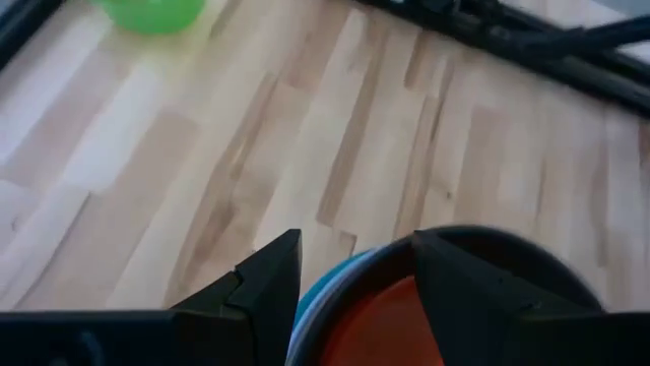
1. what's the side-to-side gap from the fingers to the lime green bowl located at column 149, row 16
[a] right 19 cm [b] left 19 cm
b
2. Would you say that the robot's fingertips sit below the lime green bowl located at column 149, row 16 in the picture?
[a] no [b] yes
b
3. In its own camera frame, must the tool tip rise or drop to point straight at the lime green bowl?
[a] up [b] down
a
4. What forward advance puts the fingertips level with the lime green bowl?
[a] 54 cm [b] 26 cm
b
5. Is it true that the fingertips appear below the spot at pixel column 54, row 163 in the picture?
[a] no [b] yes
b
